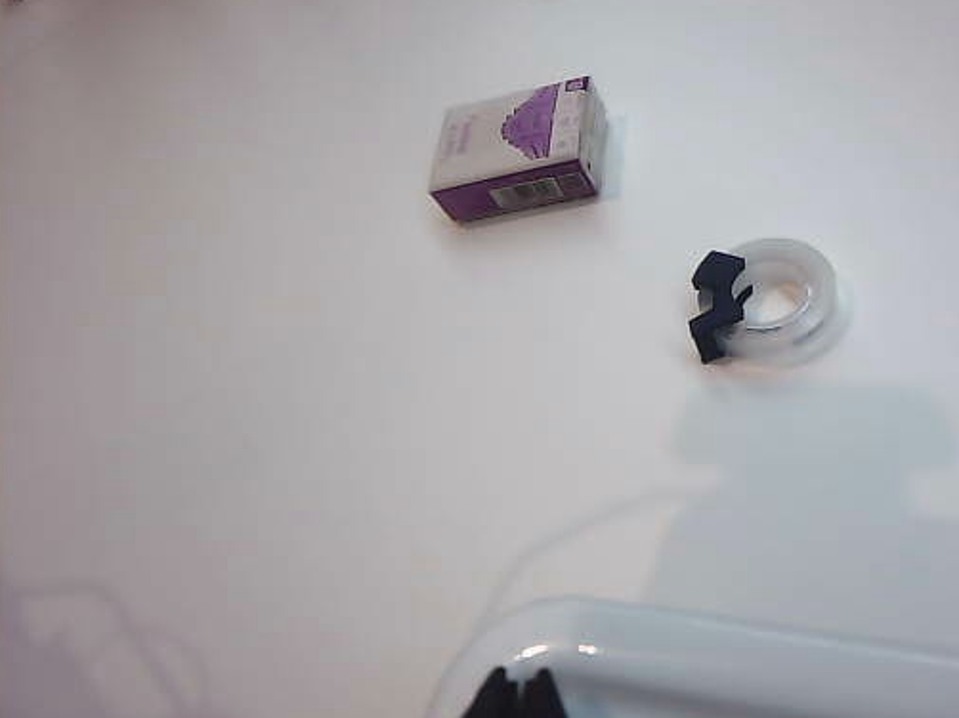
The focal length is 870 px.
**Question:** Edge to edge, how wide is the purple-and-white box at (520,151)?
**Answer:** 2.2 inches.

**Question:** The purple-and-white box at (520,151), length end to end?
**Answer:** 3.2 inches.

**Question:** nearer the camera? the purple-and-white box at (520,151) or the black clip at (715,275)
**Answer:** The black clip.

